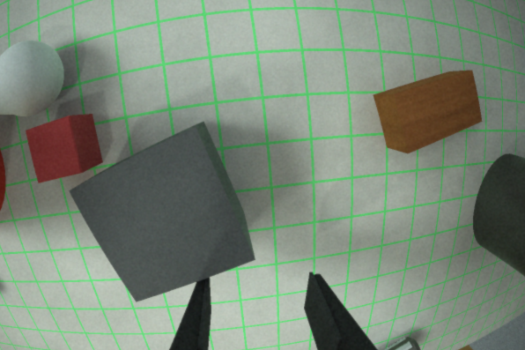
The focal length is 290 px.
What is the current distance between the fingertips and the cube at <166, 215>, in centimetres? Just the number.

4.2

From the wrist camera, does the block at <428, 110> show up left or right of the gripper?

right

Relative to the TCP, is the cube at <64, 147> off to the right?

No

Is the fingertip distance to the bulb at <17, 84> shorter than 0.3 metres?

Yes

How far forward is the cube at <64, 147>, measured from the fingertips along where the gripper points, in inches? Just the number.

0.5

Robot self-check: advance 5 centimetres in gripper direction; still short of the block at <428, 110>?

No

